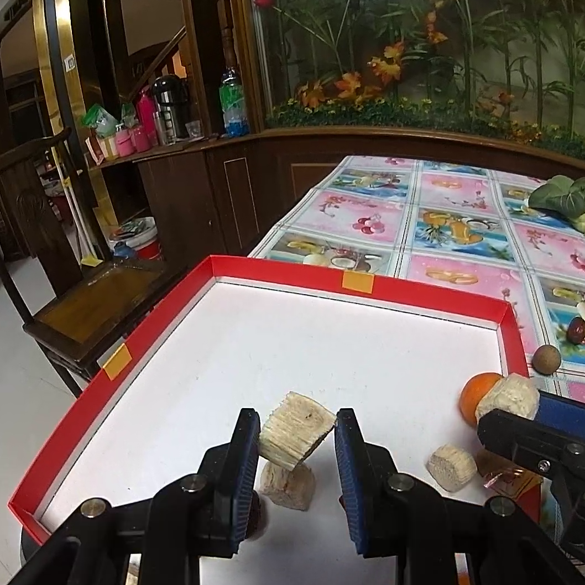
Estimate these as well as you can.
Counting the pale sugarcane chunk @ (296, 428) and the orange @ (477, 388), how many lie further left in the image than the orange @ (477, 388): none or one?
One.
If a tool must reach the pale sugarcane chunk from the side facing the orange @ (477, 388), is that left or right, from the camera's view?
Right.
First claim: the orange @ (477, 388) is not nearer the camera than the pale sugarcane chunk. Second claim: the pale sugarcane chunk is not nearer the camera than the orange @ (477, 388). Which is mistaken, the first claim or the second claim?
The second claim.
